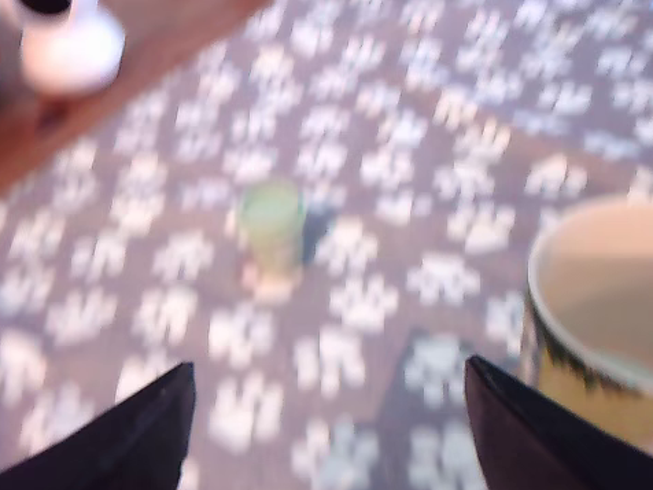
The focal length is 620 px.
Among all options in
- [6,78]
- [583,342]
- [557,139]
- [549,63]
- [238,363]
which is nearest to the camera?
[583,342]

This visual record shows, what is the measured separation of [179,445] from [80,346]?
0.22 metres

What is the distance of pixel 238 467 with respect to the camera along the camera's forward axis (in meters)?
0.26

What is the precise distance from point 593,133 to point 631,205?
20.9cm

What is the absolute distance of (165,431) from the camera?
0.367ft

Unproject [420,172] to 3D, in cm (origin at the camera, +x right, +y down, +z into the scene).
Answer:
(6.0, -4.7, 40.0)

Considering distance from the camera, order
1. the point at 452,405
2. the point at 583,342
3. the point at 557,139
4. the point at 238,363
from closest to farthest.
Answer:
the point at 583,342 < the point at 452,405 < the point at 238,363 < the point at 557,139

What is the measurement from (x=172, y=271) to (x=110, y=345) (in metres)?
0.06

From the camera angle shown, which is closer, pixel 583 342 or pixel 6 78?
pixel 583 342

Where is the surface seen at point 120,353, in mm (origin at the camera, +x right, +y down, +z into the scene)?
(-104, 55, 310)

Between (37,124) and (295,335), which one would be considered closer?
(295,335)

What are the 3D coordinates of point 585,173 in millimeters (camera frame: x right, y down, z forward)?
(154, -43, 380)

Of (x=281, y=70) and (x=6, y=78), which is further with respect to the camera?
(x=6, y=78)

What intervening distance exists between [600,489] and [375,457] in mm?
182

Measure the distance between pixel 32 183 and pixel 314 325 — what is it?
256 mm

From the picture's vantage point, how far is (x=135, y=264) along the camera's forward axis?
1.179 feet

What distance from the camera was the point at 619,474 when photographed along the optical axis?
8.5 cm

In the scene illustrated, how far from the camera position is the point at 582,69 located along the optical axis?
47.6 centimetres

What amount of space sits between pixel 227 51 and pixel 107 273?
29.2 centimetres

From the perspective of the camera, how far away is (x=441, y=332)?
301 millimetres

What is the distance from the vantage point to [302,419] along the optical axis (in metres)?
0.27

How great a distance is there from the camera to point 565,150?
0.40 metres

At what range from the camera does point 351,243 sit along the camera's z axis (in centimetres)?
35.4
